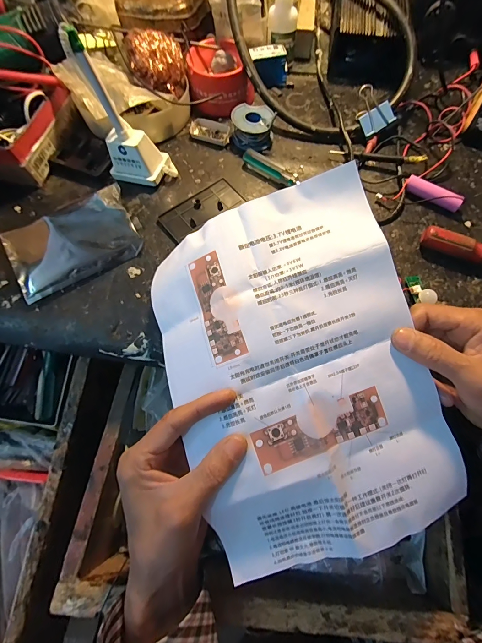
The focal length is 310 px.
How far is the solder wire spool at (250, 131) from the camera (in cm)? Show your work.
Endpoints: (243, 103), (243, 151)
True span ≈ 6.1 cm
Apparent span = 151 − 103 = 48 px
Distance = focal length × true span ÷ apparent span = 310 × 6.1 ÷ 48 = 39.4 cm
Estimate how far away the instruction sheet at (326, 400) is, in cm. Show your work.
Endpoints: (240, 205), (364, 558)
True span ≈ 30.7 cm
Apparent span = √((364 − 240)² + (558 − 205)²) = 374 px
Distance = focal length × true span ÷ apparent span = 310 × 30.7 ÷ 374 = 25.4 cm
